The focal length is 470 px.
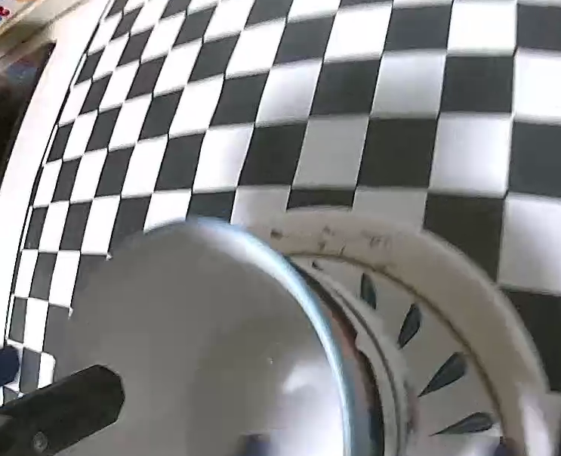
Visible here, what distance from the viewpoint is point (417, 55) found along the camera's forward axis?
255 mm

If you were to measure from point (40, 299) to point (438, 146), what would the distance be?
0.36 meters

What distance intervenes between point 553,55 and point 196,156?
23.3 cm

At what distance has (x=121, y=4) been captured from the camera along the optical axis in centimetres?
47.7

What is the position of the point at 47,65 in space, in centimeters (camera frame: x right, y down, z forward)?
(-31.4, -22.7, 54.2)

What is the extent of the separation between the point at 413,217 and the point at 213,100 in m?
0.18

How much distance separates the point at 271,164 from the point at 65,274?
21.7 cm

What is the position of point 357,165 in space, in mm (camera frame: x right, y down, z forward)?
(41, -35, 255)

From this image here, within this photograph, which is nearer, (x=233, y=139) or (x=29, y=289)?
(x=233, y=139)

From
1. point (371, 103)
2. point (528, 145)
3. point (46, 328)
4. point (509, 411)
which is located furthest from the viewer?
point (46, 328)

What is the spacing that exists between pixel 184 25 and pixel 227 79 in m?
0.10

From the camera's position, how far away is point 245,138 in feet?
0.99

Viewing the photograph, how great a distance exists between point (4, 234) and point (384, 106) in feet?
1.45

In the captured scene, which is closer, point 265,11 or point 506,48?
point 506,48

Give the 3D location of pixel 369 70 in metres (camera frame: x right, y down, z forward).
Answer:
(0.049, -0.096, 0.268)

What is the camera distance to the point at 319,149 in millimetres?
271

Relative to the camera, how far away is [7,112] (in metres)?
0.58

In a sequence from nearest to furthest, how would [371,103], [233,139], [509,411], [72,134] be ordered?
[509,411], [371,103], [233,139], [72,134]

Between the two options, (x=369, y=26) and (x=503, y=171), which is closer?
(x=503, y=171)

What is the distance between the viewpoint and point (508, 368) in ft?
0.49

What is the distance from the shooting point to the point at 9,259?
0.45 m

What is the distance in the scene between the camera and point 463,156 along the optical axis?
224 mm

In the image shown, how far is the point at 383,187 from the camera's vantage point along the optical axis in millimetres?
243
